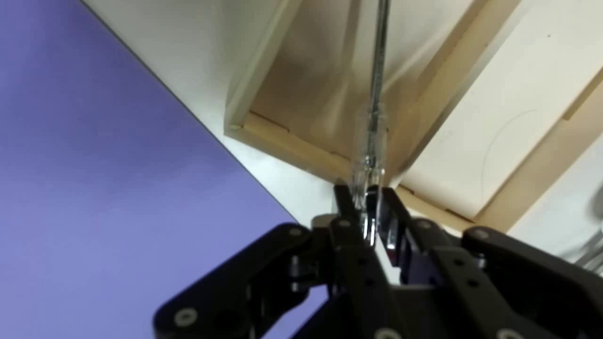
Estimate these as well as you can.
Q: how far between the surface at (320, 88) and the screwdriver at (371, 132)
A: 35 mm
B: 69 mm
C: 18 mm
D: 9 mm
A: A
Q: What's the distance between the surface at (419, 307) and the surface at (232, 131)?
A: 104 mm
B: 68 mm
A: A
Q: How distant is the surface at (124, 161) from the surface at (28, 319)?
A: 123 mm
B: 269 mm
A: A
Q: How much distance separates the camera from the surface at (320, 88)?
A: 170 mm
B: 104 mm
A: A
